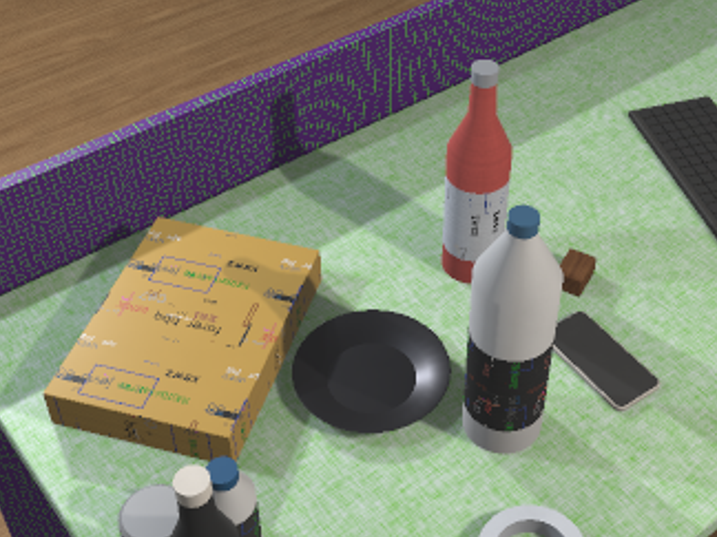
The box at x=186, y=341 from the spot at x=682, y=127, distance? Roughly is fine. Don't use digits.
Seventy-seven centimetres
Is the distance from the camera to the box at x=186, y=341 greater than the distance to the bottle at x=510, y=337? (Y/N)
Y
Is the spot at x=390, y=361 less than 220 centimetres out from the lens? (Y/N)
Y
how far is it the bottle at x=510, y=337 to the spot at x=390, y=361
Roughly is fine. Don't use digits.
Twenty-five centimetres
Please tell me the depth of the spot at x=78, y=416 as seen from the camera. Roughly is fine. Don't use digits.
One hundred twenty-seven centimetres
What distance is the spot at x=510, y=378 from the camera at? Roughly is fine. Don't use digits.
One hundred sixteen centimetres
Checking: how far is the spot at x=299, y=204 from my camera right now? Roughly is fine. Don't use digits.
One hundred fifty-three centimetres
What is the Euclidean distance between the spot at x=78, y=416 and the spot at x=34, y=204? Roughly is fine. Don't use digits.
Twenty-eight centimetres
